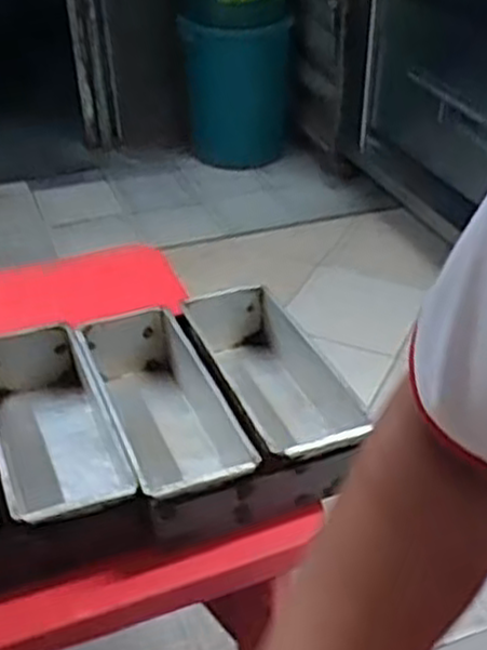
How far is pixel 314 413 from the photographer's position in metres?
1.09

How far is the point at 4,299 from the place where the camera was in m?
1.57

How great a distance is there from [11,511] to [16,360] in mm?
352

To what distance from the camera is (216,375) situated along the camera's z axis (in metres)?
0.98

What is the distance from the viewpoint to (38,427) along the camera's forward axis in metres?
1.11

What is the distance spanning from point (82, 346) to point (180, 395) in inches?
6.09

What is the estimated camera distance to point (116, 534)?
2.895 ft

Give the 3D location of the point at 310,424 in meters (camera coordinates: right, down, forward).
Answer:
(0.089, 0.133, 1.076)

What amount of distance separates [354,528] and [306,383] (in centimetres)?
75.7

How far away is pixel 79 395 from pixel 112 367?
6.2cm

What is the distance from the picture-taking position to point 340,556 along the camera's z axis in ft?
1.27

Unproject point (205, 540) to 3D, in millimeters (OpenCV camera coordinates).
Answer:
(-44, 253, 939)

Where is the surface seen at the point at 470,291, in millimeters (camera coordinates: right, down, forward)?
(99, -14, 358)

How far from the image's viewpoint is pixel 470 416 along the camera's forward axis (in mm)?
365

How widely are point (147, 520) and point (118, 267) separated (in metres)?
0.90

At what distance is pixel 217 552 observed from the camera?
90.6 centimetres

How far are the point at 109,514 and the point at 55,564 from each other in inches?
3.45

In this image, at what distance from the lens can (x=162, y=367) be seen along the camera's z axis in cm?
119.9
